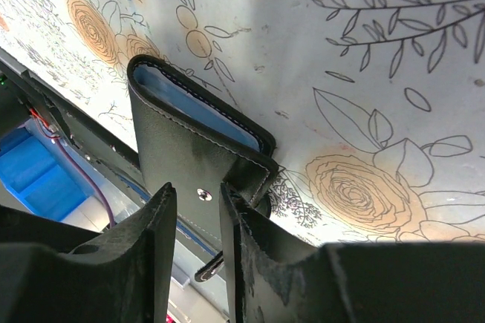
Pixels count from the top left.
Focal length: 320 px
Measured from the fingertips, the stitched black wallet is 24 millimetres away.
